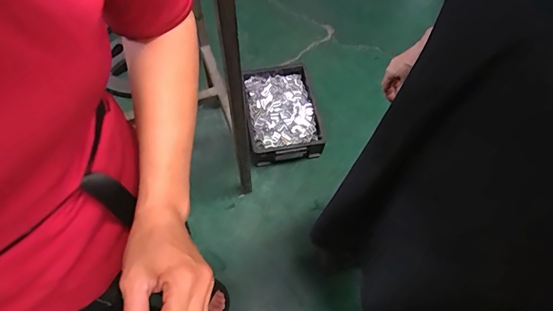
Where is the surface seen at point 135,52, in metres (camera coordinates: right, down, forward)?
(-0.136, -0.099, 0.380)

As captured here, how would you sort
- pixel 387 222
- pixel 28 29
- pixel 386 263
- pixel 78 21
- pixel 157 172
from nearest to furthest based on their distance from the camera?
1. pixel 28 29
2. pixel 78 21
3. pixel 157 172
4. pixel 387 222
5. pixel 386 263

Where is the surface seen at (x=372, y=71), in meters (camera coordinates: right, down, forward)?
(0.357, -0.315, 1.472)

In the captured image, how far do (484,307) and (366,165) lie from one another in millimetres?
259

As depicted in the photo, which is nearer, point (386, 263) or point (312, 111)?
point (386, 263)

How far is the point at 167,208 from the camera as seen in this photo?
1.103 feet

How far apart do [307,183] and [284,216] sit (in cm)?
15.1

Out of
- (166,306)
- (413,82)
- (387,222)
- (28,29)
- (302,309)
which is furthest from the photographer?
(302,309)

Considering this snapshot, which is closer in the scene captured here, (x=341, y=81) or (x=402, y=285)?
(x=402, y=285)

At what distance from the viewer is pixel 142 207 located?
33.4 cm

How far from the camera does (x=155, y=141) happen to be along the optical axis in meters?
0.354

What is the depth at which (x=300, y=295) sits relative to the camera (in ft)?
3.892

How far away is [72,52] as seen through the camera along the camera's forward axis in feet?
0.748

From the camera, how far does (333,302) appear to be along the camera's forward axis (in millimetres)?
1155

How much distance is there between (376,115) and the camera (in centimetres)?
147.1

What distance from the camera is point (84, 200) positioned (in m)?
0.345

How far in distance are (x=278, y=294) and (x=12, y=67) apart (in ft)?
3.627

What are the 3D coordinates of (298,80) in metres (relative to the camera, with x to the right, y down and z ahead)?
(0.080, -0.268, 1.412)

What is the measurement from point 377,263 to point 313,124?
2.357 feet

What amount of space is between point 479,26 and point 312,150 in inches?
41.54

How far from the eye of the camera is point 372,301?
810mm

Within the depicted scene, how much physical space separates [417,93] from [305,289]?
905 mm

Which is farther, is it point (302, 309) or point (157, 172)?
point (302, 309)
